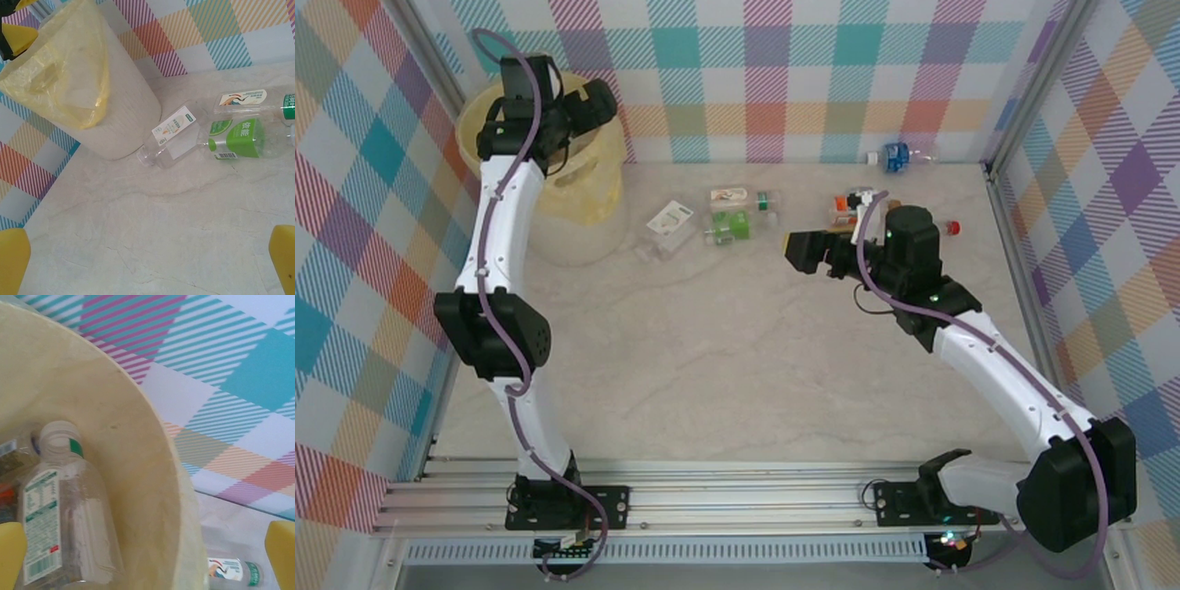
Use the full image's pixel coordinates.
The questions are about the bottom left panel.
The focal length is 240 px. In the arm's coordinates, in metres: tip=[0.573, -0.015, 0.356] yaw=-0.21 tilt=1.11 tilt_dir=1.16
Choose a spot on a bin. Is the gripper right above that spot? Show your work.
Bin: pixel (144, 479)
Where the gripper would land: (103, 561)
Offset right in the image ≈ 0.026 m
Offset up in the image ≈ 0.058 m
Image right, in the arm's axes = (cos(yaw), sin(yaw)) = (cos(-0.21), sin(-0.21)) = (0.978, -0.208)
Image up, in the arm's axes = (-sin(yaw), cos(yaw)) = (0.208, 0.978)
Move = offset right × image right + offset up × image up = 0.026 × (0.978, -0.208) + 0.058 × (0.208, 0.978) = (0.037, 0.051) m
Target = tip + move = (0.573, -0.015) + (0.037, 0.051) = (0.610, 0.036) m
Distance to move = √(0.037² + 0.051²) = 0.063 m
Lined up (within 0.02 m)? 0.063 ≥ 0.02, so no
